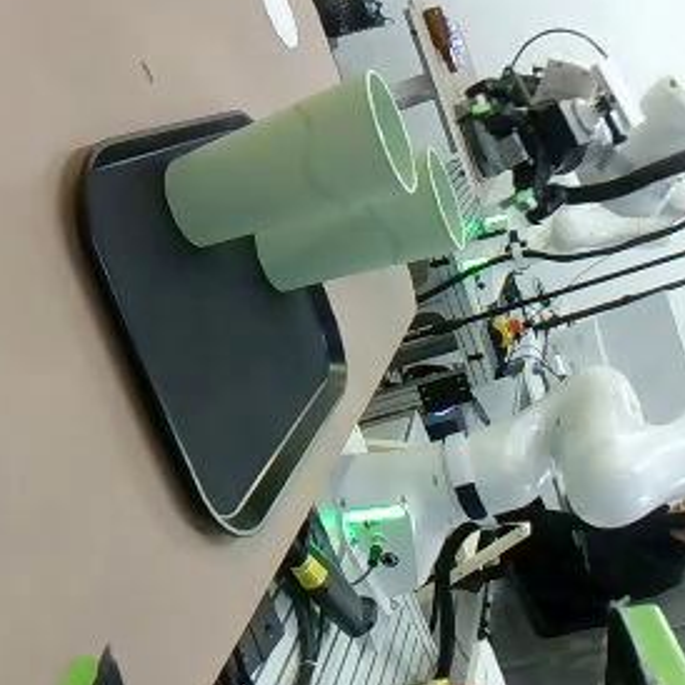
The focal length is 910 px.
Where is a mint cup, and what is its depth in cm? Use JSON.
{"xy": [326, 156], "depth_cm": 54.8}
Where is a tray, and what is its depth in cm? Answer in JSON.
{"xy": [236, 358], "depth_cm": 64.3}
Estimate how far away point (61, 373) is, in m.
0.434
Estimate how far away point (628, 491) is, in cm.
98.4
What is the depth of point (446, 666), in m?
1.190
